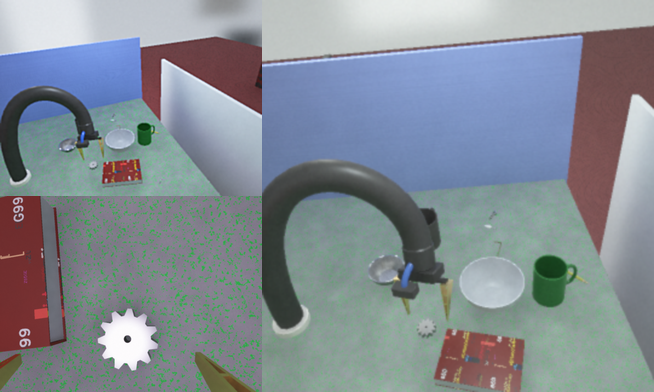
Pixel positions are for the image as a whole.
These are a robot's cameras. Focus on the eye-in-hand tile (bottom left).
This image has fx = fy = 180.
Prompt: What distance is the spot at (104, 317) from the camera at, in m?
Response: 0.156 m

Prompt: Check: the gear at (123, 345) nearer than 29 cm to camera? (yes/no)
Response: yes

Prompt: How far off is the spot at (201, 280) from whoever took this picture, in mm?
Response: 150 mm

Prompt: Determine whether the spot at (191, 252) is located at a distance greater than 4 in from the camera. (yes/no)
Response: yes

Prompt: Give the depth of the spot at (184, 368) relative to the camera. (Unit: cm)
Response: 14.4 cm

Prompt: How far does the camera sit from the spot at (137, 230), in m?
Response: 0.161 m

